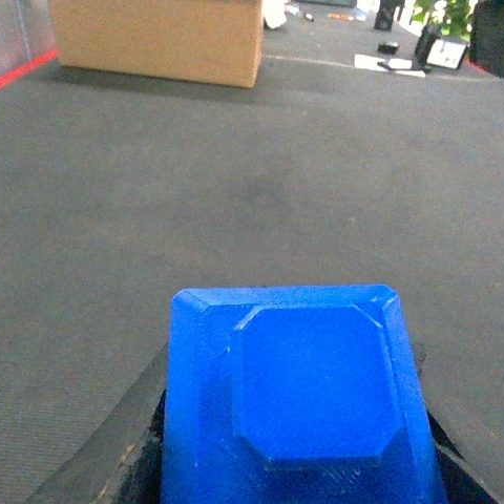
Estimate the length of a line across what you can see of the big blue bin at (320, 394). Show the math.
True size ≈ 4.4 cm
Endpoints: (167, 394), (421, 394)
Apparent size = 421 - 167 = 254 px
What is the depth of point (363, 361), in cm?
7.0
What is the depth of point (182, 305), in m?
0.075
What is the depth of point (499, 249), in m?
0.547
